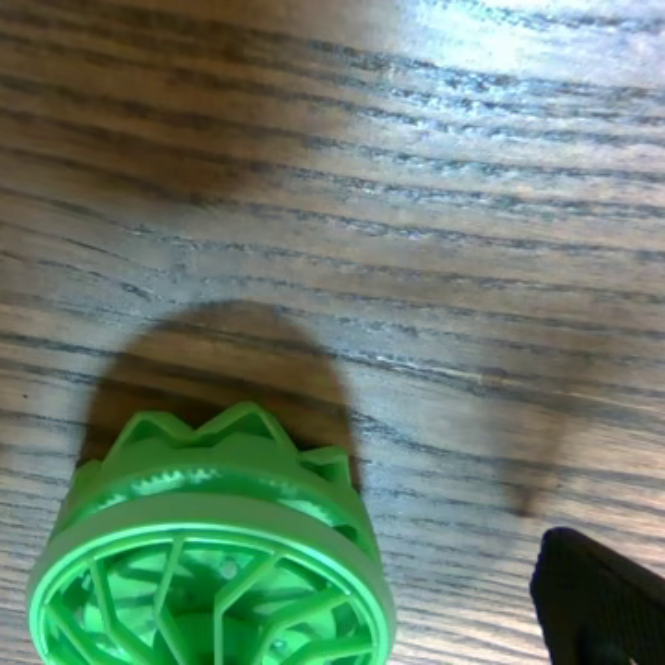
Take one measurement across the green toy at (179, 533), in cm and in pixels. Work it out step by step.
Physical span ≈ 4.3 cm
Edge pixels: (52, 533), (372, 533)
Span in pixels = 372 − 52 = 320 px
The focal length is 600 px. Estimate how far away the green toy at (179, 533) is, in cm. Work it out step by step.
Depth = focal length × physical span / span in pixels = 600 × 4.3 / 320 = 8.1 cm
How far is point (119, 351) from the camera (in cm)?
8.8
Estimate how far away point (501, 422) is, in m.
0.092
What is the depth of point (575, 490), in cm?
9.8
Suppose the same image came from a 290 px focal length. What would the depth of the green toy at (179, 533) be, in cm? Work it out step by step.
Depth = focal length × physical span / span in pixels = 290 × 4.3 / 320 = 3.9 cm
